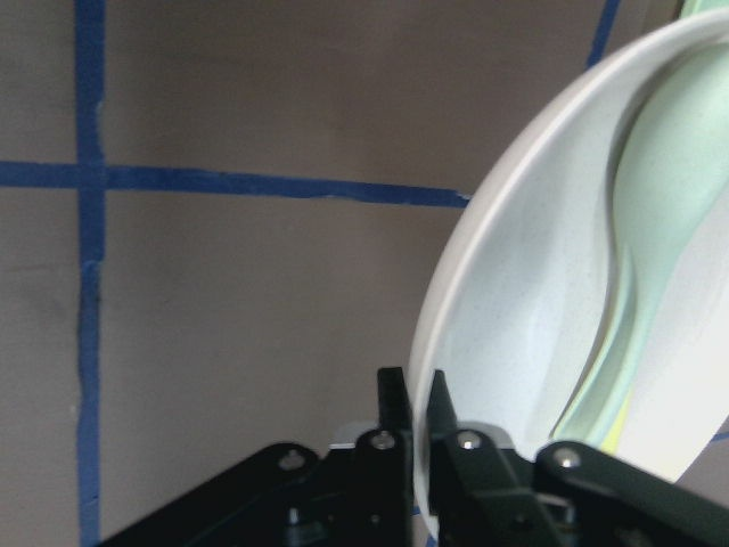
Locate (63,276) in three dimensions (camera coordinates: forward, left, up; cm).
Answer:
(22.5, 13.1, -0.2)

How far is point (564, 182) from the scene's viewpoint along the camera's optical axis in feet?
0.556

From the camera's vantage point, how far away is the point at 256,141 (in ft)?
0.768

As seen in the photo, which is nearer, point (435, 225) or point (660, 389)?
point (660, 389)

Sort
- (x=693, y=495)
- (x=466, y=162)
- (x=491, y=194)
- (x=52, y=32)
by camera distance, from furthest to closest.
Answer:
(x=466, y=162) → (x=52, y=32) → (x=491, y=194) → (x=693, y=495)

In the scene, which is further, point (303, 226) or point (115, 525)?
point (115, 525)

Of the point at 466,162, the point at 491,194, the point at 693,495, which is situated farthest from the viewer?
the point at 466,162

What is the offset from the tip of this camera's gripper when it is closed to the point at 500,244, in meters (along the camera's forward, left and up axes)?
(0.007, -0.028, 0.047)

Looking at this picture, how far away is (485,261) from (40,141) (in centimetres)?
17.1

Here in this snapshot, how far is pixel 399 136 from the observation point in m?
0.261

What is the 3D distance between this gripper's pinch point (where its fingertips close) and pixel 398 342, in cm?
15.6

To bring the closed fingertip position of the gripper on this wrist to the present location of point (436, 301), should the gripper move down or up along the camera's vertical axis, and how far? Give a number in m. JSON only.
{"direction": "up", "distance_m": 0.031}

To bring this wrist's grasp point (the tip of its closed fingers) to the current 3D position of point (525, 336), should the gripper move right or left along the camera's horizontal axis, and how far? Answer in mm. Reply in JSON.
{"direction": "right", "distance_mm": 42}

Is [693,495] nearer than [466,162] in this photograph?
Yes

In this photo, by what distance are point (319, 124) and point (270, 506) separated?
0.597 feet

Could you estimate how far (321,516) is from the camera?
81 millimetres

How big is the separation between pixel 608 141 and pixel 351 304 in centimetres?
15.8

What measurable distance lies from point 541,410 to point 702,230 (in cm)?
10.1

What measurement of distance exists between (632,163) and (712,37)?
4.2 centimetres

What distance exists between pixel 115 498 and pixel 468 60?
0.290m

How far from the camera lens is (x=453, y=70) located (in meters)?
0.259

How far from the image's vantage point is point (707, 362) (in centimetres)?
23.7

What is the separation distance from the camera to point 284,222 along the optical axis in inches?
10.00

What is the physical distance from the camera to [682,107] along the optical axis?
0.175 meters

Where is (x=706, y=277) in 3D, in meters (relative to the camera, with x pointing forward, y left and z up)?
(0.228, -0.143, -0.002)

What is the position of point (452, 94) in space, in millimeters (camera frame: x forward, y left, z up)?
(264, -39, 88)

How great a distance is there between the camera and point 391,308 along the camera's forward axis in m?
0.302
